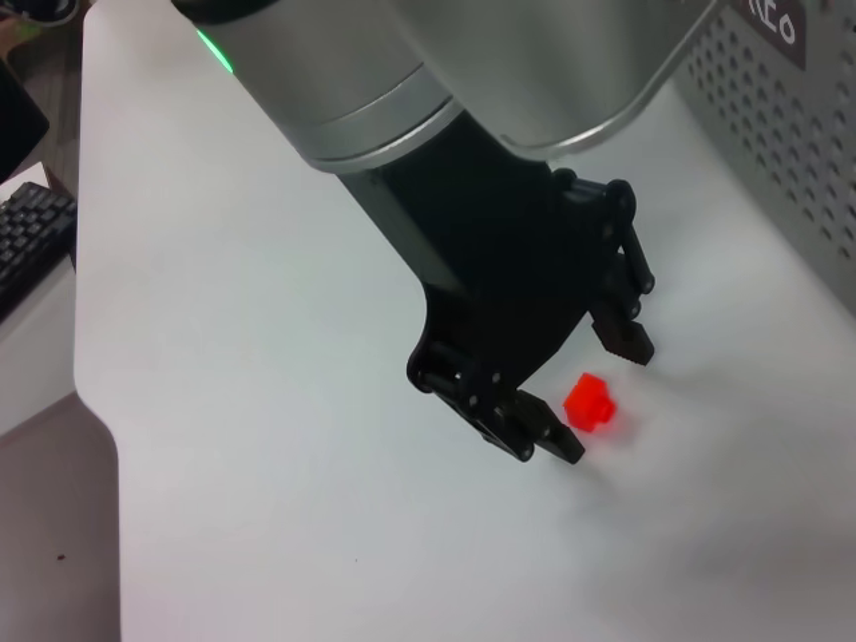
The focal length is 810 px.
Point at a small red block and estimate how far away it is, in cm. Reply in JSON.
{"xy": [590, 407], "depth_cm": 29.1}
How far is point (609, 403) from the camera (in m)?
0.295
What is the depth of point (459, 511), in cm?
29.8
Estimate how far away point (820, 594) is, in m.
0.246
